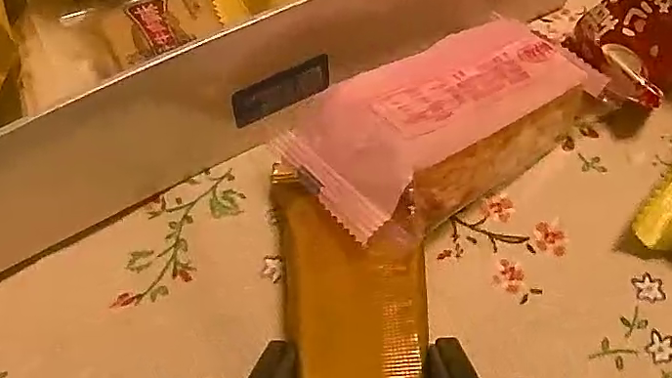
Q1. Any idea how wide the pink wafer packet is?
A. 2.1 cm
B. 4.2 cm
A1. B

